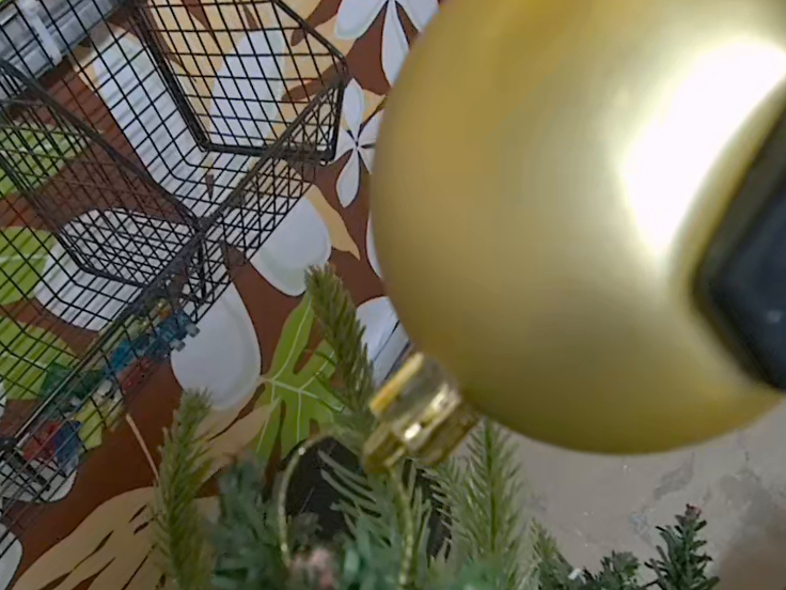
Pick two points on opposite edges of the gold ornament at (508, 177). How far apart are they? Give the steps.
True size ≈ 3.6 cm
Edge pixels: (375, 162), (727, 203)
Size in pixels = √((727 − 375)² + (203 − 162)²) = 354 px
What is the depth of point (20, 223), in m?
0.418
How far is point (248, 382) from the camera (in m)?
0.589
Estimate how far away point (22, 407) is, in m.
0.443
